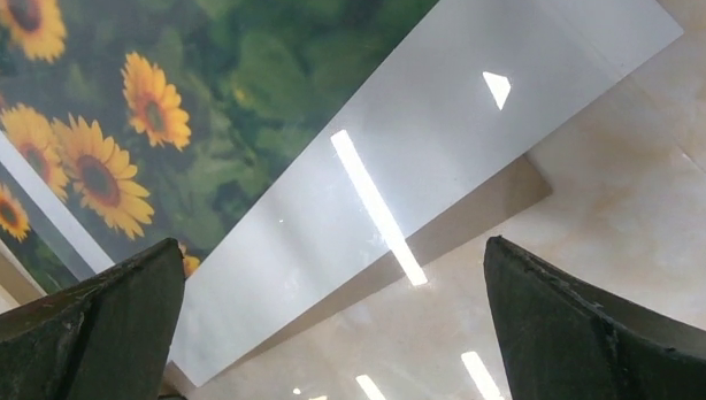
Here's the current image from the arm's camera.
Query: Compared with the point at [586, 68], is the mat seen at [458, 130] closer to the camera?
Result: No.
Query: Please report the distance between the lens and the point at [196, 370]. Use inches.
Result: Approximately 12.3 in.
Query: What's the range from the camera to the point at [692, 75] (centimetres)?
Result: Around 12.4 cm.
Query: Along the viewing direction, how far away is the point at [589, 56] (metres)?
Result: 0.134 m or so.
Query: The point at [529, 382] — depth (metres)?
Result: The camera is 0.116 m from the point at [529, 382].
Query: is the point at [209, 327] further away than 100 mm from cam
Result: Yes.
